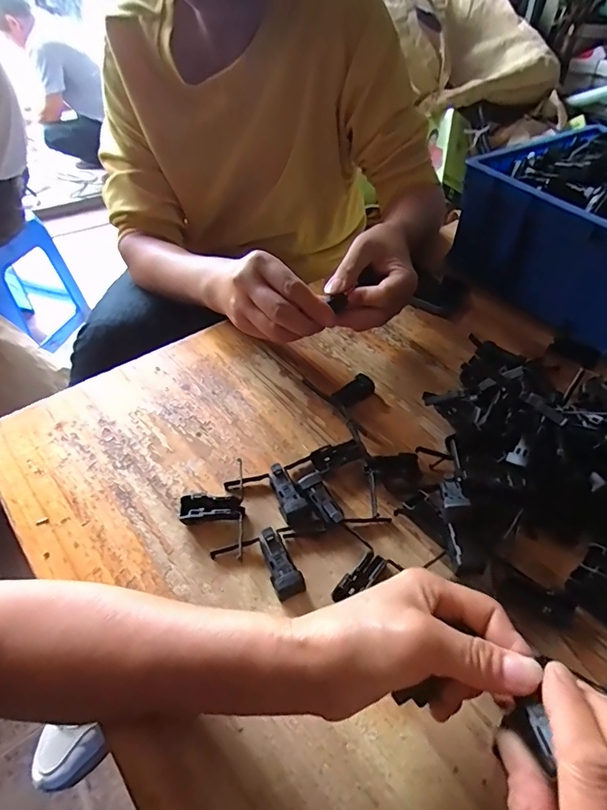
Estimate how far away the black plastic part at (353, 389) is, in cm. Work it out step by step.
Endpoints: (338, 404), (371, 379)
Physical span ~ 4.0 cm
Apparent span = sqrt((371 - 338)**2 + (404 - 379)**2) = 41 px
Focal length ~ 460 px
Depth = focal length * physical span / apparent span = 460 * 4.0 / 41 = 44.9 cm
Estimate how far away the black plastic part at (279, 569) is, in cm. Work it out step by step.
Endpoints: (264, 529), (294, 596)
Physical span ~ 5.2 cm
Apparent span = sqrt((294 - 264)**2 + (596 - 529)**2) = 73 px
Depth = focal length * physical span / apparent span = 460 * 5.2 / 73 = 32.8 cm
